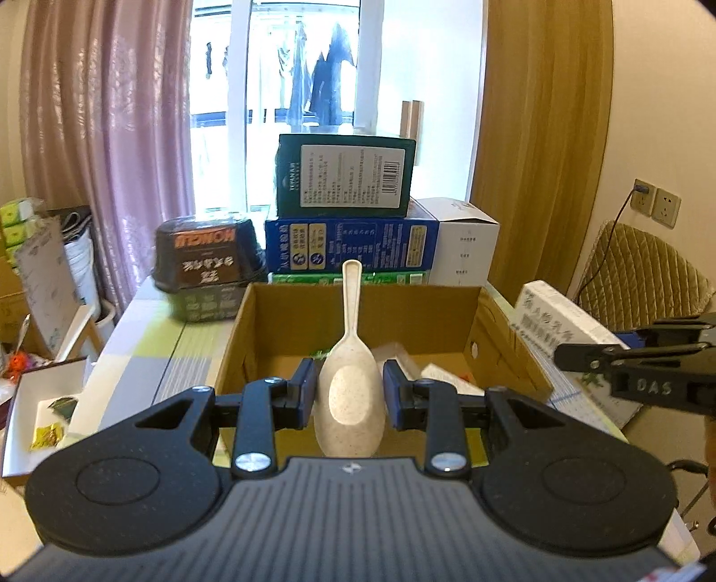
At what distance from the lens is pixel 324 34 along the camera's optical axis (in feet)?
5.11

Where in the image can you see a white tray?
(27,421)

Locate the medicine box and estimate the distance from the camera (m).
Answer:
(555,327), 0.207 m

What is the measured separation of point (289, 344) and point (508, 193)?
642mm

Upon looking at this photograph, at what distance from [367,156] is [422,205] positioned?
0.20 m

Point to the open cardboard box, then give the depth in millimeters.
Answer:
(506, 340), 390 millimeters

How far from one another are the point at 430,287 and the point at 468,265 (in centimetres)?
18.8

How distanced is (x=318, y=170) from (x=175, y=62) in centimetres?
120.2

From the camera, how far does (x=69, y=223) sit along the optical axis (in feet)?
3.31

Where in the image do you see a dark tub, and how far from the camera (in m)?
[206,260], 0.486 m

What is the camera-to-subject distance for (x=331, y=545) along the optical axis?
0.04 m

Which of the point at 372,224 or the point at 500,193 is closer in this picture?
the point at 372,224

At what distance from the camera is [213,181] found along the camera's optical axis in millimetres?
1558

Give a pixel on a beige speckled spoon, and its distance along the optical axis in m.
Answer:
(350, 372), 0.146 m

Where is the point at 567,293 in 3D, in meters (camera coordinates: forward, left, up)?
(0.991, -0.745, -0.030)

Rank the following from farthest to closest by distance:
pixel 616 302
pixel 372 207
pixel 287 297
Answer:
pixel 616 302 → pixel 372 207 → pixel 287 297

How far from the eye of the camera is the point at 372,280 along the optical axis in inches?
21.95

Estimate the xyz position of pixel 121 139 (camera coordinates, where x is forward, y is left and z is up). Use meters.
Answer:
(1.114, 1.023, 0.646)

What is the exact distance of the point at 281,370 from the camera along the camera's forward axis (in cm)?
47.2

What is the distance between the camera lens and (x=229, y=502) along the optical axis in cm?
4.7

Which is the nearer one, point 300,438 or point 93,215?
point 300,438

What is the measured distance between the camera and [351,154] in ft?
1.48

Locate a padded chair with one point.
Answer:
(640, 269)
